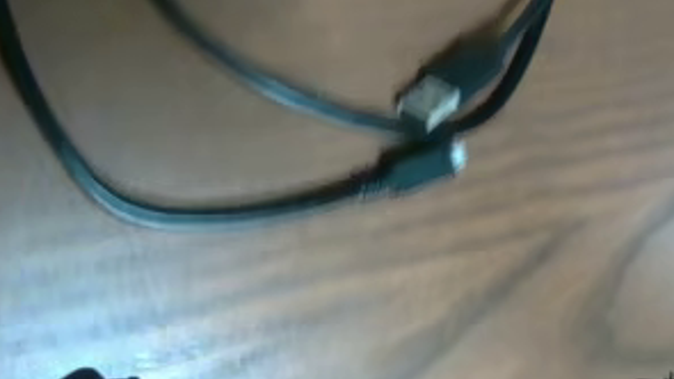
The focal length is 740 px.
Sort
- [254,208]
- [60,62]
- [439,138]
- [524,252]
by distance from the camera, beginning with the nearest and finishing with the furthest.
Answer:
[60,62], [254,208], [439,138], [524,252]

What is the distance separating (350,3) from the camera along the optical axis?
0.206 meters

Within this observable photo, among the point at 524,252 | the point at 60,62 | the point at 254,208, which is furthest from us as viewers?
the point at 524,252

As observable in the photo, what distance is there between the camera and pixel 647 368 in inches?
10.91

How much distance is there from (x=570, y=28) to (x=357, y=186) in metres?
0.098

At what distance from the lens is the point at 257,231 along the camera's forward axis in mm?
198

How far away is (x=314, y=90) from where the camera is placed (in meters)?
0.203

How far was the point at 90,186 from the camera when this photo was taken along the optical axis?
0.580ft

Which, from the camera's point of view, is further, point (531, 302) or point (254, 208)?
point (531, 302)

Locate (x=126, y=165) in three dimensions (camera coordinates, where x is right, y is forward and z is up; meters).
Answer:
(-0.050, 0.181, 0.006)

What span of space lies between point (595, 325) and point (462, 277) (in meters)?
0.064

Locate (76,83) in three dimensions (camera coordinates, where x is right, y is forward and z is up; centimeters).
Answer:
(-6.0, 17.4, 2.5)

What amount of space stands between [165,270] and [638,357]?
0.601 feet

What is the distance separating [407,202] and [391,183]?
0.44 inches

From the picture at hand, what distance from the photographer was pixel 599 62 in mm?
255

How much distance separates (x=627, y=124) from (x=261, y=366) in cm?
15.7

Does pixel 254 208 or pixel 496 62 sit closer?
pixel 254 208

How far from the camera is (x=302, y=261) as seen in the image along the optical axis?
20.5 cm

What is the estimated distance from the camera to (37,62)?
0.170m

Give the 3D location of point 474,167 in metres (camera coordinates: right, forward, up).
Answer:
(0.043, 0.231, 0.007)

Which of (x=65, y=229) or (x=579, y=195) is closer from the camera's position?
(x=65, y=229)

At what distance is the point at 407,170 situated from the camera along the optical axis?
0.212 metres

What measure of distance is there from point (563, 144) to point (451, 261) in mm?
59
